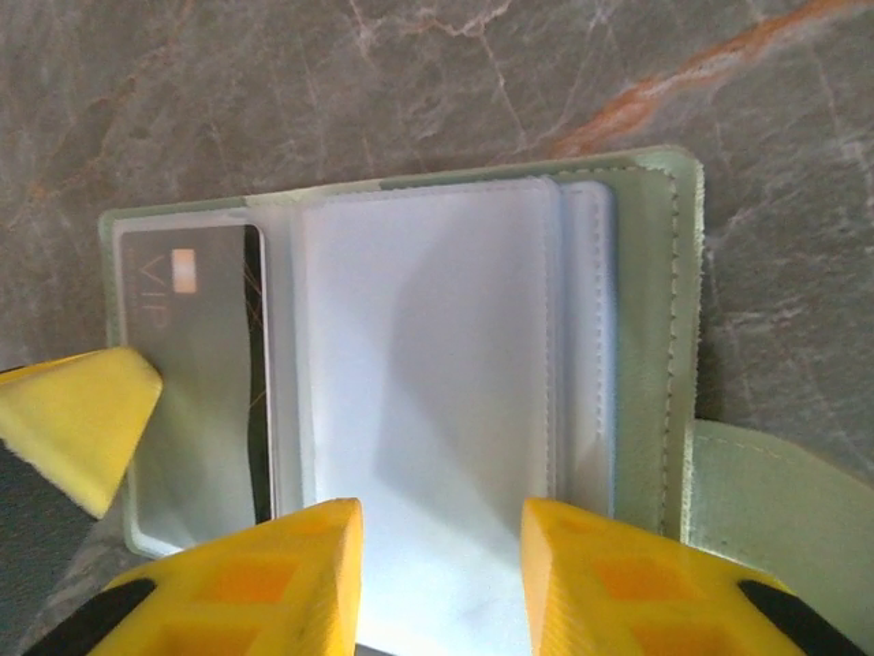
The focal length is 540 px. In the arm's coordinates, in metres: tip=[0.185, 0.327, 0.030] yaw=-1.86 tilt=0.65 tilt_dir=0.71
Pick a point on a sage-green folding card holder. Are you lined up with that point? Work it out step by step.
Sage-green folding card holder: pixel (669, 343)
Spot straight below the gripper: (460, 512)
Offset right in the image ~ 0.033 m
Offset up in the image ~ 0.033 m
Image right, in the arm's axes = (cos(yaw), sin(yaw)) = (cos(-1.86), sin(-1.86)) = (-0.285, -0.958)
Image up, in the arm's axes = (-sin(yaw), cos(yaw)) = (0.958, -0.285)
Move = offset right * image right + offset up * image up = 0.033 * (-0.285, -0.958) + 0.033 * (0.958, -0.285) = (0.022, -0.041) m
Goal = tip + move = (0.185, 0.327) + (0.022, -0.041) = (0.207, 0.286) m
Distance to move = sqrt(0.022**2 + (-0.041)**2) = 0.047 m
Lined up (within 0.02 m)? 0.047 >= 0.02, so no
